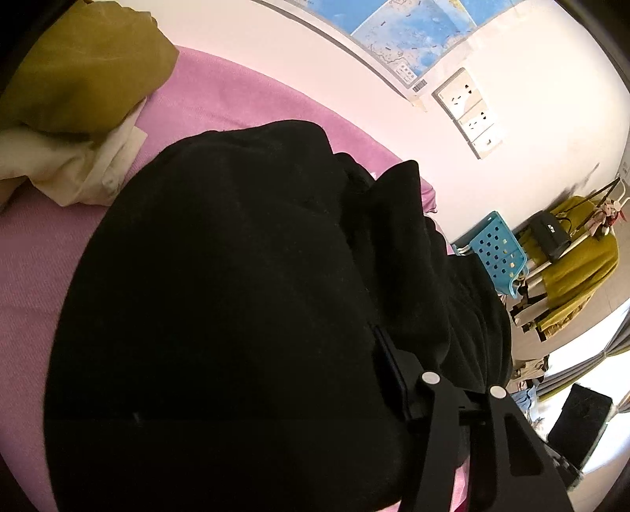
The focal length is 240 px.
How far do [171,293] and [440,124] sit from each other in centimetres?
48.6

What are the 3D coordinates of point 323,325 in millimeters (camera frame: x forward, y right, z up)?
(81, 3, -19)

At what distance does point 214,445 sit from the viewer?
0.138 ft

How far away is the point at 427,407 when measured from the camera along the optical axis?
6.3 cm

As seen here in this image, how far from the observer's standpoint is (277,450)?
45mm

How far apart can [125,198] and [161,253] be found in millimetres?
46

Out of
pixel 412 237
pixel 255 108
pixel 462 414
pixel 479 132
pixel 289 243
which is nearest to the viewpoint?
pixel 462 414

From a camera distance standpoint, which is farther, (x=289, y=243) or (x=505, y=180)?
(x=505, y=180)

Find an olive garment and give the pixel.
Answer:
(79, 66)

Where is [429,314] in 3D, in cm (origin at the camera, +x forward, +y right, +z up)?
(12.0, 6.2, -2.4)

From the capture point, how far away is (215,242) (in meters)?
0.07

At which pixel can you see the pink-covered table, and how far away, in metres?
[244, 98], 0.239 metres

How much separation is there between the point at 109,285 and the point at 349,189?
150mm

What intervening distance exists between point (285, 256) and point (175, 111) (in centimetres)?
19.1

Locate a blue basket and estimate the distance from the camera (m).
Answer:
(496, 252), 0.665 m

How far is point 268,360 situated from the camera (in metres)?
0.06

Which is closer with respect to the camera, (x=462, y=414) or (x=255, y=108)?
(x=462, y=414)

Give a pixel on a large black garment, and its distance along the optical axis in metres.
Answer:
(236,295), 0.070 metres

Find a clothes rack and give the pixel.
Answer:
[539, 268]

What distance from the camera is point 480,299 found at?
0.933ft

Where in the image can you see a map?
(393, 28)

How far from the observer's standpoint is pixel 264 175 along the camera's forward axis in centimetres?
10.6

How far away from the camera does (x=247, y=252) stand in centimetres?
7.9
